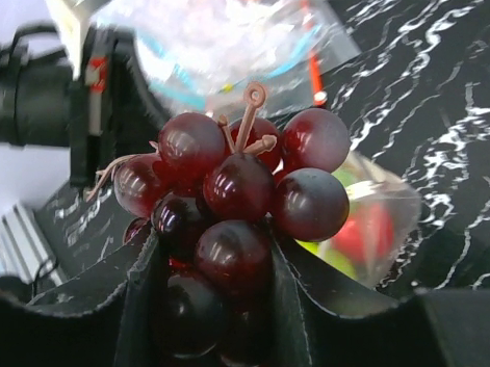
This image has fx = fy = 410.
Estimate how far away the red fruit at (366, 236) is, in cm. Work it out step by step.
Physical size ≈ 5.9 cm
Edges: (349, 257), (388, 213)
Size in pixels = √((388 − 349)² + (257 − 213)²) = 59 px
Distance = focal length × physical size ÷ size in pixels = 410 × 5.9 ÷ 59 = 41.0 cm
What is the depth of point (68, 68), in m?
0.25
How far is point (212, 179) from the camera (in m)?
0.12
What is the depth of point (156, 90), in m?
0.59
